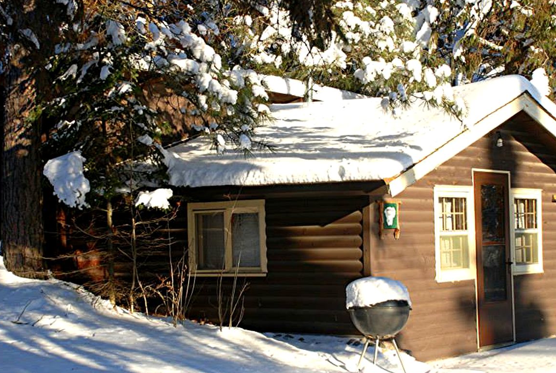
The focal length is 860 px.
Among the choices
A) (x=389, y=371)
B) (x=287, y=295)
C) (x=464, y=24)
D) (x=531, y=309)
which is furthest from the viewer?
(x=464, y=24)

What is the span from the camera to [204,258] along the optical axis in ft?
41.8

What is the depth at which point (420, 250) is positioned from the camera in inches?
462

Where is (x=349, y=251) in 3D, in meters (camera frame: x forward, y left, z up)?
(11.12, -0.92, -0.84)

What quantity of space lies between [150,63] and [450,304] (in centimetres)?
546

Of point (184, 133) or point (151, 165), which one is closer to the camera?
point (151, 165)

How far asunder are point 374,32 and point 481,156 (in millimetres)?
4352

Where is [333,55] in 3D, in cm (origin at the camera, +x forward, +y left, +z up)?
(1653, -107, 253)

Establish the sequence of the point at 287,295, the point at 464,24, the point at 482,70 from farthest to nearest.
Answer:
1. the point at 482,70
2. the point at 464,24
3. the point at 287,295

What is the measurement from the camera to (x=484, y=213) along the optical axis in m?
13.2

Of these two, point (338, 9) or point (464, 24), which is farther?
point (464, 24)

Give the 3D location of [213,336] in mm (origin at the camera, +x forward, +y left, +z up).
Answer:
(11019, 828, -1913)

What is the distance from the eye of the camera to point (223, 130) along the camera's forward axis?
1221 cm

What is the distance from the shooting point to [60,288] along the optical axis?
41.0ft

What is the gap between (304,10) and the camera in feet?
30.4

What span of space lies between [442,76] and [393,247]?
2.81 meters

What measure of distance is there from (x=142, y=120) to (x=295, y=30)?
305cm

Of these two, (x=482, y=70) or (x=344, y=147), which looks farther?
(x=482, y=70)

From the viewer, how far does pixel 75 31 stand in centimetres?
1082

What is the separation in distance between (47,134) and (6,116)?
66 cm

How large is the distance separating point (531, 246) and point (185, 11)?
276 inches

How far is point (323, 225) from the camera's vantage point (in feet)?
37.3

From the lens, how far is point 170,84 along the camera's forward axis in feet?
39.7
